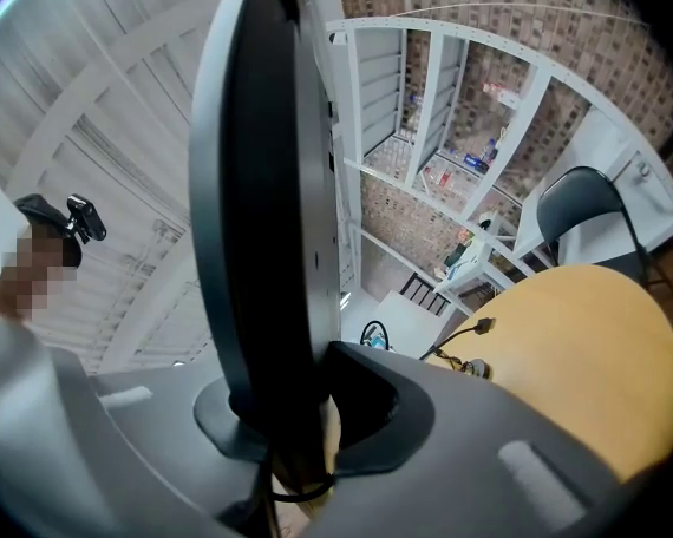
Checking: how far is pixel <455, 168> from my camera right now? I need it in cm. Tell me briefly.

The scene depth at pixel <455, 168> is 127 cm.

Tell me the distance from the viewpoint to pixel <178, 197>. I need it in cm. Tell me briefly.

The picture puts pixel <178, 197> at a depth of 124 cm.

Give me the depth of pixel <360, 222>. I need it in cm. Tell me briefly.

The distance from the camera to pixel <360, 222> is 339 cm.

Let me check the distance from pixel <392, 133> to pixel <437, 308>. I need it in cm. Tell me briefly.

The distance from pixel <392, 133> to pixel <437, 308> is 289 cm.

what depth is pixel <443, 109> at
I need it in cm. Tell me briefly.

Pixel <443, 109> appears at a camera distance of 82 cm.

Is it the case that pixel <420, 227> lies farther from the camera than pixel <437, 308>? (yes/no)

no

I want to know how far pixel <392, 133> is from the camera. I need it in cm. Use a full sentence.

The estimated depth of pixel <392, 133> from the camera is 134 cm.

